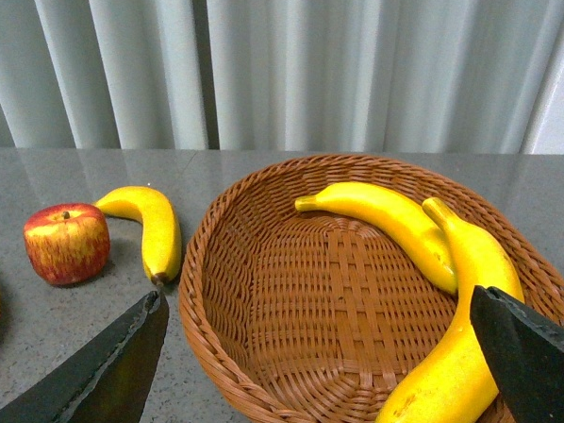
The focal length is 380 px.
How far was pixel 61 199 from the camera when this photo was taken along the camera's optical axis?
1.608ft

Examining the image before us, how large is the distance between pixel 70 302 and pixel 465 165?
0.560 meters

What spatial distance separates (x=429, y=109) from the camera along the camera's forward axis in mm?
619

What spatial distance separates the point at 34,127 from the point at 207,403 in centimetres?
63.1

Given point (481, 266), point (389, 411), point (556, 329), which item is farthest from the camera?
point (481, 266)

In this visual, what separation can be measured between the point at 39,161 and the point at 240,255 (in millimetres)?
463

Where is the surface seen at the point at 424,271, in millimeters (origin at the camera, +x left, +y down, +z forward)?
(-123, 52, 324)

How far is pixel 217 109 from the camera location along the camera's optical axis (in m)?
0.624

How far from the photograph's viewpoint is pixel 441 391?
192 millimetres

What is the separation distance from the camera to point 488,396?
19.6 cm

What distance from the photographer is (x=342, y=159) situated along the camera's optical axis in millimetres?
428

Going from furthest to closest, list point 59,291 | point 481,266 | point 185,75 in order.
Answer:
point 185,75 > point 59,291 > point 481,266

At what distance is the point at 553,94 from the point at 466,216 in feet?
1.256

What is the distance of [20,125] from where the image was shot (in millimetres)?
645

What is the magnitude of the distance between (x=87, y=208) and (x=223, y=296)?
0.167m

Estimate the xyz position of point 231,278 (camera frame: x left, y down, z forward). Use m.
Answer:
(0.042, 0.055, 0.311)

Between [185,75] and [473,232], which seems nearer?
[473,232]

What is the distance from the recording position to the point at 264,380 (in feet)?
0.798

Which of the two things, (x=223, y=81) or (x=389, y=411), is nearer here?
(x=389, y=411)

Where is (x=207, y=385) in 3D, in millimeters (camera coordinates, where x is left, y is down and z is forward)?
(51, 118, 253)

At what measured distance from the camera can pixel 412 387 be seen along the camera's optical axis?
0.197 m

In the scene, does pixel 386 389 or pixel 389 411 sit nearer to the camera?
pixel 389 411
